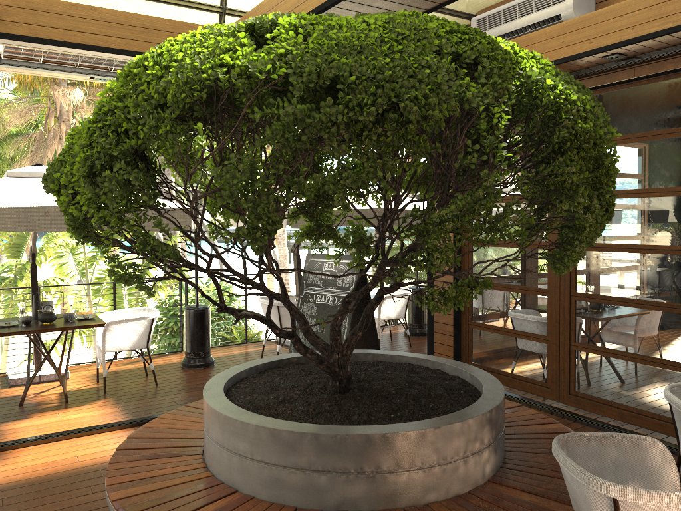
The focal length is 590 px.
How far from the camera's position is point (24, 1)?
13.1ft

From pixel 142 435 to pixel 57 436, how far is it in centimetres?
183

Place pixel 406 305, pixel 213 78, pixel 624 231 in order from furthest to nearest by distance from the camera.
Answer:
pixel 406 305 → pixel 624 231 → pixel 213 78

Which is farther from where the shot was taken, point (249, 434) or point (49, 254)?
point (49, 254)

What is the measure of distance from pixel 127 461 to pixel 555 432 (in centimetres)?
233

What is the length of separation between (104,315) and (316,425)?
4.59 m

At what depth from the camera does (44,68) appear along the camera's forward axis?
459cm

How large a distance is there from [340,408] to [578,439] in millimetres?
1089

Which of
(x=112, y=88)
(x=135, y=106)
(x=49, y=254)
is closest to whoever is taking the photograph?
(x=135, y=106)

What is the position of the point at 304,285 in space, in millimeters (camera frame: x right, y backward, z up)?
(-369, -6122, -424)

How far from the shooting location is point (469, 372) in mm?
3435

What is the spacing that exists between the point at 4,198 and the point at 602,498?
484 centimetres

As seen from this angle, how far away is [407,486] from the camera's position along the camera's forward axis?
249 cm

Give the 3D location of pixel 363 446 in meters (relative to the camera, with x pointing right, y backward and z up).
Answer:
(0.10, -2.45, -0.84)

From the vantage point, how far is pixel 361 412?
2795 millimetres

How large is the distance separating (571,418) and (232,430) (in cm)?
350

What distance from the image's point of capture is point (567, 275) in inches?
211

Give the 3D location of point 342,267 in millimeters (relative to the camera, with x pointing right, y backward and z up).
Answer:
(16, -5831, -233)

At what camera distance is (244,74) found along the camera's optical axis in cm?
194

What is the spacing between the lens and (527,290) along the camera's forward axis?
19.0ft

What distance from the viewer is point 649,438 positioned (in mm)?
2656

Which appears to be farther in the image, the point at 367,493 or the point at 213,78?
the point at 367,493
